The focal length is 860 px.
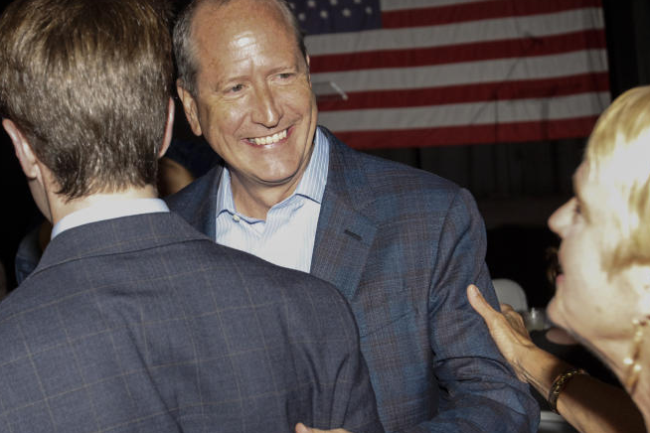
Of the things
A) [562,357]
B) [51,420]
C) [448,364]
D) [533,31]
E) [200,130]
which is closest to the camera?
[51,420]

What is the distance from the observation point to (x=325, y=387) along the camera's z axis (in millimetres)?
1218

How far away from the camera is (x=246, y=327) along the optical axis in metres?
1.14

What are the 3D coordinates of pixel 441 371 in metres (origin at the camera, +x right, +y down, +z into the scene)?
(0.23, 0.31, 1.72)

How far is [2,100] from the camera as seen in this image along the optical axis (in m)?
1.17

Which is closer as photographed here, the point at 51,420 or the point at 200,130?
the point at 51,420

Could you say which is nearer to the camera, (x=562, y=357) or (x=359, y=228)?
(x=359, y=228)

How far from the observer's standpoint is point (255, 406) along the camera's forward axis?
3.74 ft

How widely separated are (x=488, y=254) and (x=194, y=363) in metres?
7.36

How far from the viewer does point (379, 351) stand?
5.53 feet

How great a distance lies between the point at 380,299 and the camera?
171cm

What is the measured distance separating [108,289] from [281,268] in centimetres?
25

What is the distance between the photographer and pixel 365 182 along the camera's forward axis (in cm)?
187

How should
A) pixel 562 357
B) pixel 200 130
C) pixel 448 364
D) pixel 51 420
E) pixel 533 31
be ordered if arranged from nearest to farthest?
pixel 51 420 < pixel 448 364 < pixel 200 130 < pixel 562 357 < pixel 533 31

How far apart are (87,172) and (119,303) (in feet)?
0.65

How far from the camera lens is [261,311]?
1.16 m

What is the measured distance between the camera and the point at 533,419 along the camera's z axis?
66.4 inches

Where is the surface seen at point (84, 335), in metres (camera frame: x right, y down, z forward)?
(-0.30, 0.15, 1.07)

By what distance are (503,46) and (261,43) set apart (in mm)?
6393

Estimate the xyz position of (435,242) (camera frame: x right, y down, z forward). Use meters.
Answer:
(0.22, 0.05, 1.72)

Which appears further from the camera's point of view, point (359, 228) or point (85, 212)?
point (359, 228)

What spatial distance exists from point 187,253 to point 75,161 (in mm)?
198

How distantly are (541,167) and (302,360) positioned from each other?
775 centimetres
